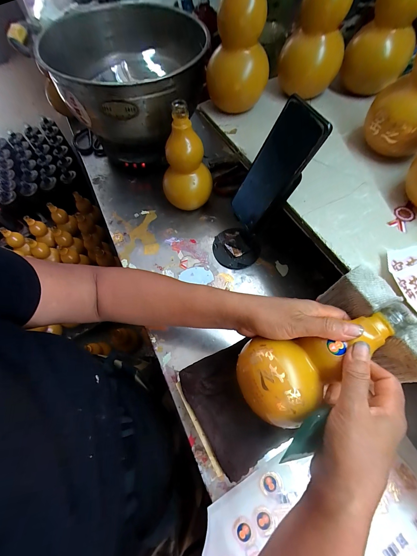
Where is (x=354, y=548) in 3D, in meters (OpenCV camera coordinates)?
(0.101, 0.189, 0.141)

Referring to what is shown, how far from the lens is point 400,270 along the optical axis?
0.276 metres

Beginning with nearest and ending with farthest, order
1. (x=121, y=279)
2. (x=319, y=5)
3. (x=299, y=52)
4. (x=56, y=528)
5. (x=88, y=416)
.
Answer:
1. (x=56, y=528)
2. (x=88, y=416)
3. (x=121, y=279)
4. (x=319, y=5)
5. (x=299, y=52)

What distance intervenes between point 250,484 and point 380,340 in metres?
0.240

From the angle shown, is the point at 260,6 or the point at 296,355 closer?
the point at 296,355

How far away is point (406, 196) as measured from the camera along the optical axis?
1.094 ft

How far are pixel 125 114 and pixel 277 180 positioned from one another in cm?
28.9

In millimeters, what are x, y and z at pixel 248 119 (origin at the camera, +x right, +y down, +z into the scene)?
(67, -268, 425)

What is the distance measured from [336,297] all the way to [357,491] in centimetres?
18.7

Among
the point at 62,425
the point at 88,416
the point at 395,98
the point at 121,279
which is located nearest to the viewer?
the point at 62,425

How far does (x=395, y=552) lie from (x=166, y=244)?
540 millimetres

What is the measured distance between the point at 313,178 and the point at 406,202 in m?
0.127

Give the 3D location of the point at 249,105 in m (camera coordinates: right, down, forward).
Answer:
(0.074, -0.317, 0.462)

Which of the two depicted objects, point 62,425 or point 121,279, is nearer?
point 62,425

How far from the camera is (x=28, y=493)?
136 millimetres

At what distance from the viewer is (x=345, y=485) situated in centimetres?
16.0

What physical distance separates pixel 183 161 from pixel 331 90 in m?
0.293

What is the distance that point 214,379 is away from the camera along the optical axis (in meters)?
0.293

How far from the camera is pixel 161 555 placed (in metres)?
0.287

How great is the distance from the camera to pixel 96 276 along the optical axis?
0.998 feet

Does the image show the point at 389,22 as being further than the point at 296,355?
Yes

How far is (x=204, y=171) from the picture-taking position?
0.453 metres

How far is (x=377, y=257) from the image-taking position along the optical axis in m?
0.290
